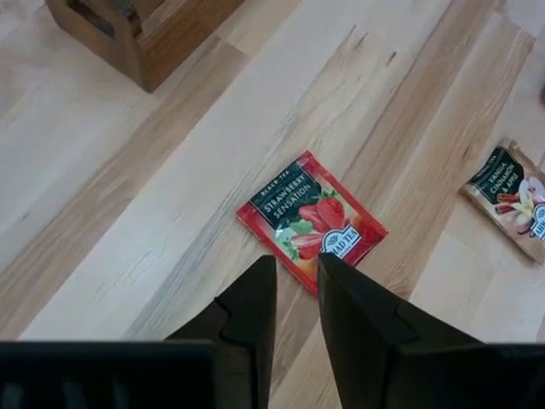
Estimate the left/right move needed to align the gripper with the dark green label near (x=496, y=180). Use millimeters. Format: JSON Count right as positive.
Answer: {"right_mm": 154}
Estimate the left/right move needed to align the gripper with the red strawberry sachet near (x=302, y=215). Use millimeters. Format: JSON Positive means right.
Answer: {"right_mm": 13}
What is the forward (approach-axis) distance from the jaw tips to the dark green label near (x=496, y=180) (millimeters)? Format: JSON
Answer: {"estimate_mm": 156}
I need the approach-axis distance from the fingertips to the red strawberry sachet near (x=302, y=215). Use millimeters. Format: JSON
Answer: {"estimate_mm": 119}
